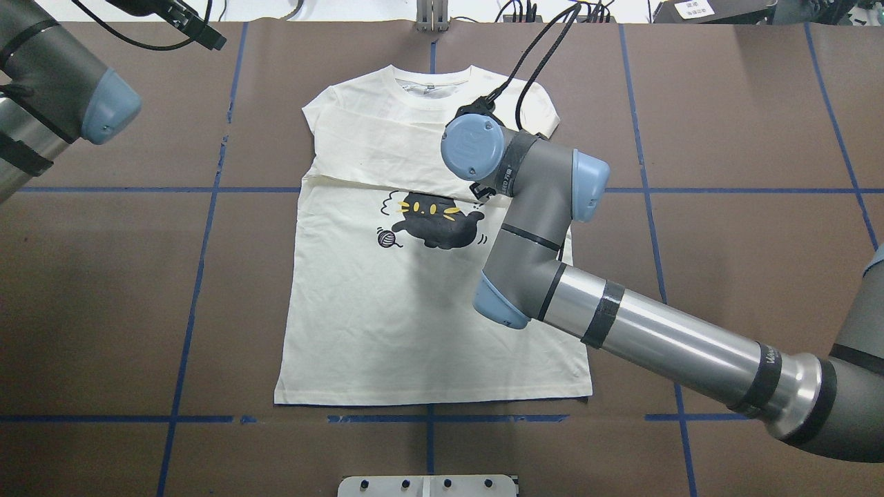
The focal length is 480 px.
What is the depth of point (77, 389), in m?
0.76
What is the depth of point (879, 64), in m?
1.02
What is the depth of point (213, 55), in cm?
100.0
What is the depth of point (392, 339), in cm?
79.8
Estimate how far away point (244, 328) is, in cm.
80.1
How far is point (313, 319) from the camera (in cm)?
80.8
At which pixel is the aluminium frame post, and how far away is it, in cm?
(431, 15), 99.1 cm
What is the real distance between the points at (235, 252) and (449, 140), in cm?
49.1
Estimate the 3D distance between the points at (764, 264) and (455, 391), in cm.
59.1
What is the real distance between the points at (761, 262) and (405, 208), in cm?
64.2
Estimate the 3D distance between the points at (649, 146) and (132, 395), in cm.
100.3
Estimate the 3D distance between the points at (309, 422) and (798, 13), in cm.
138.9
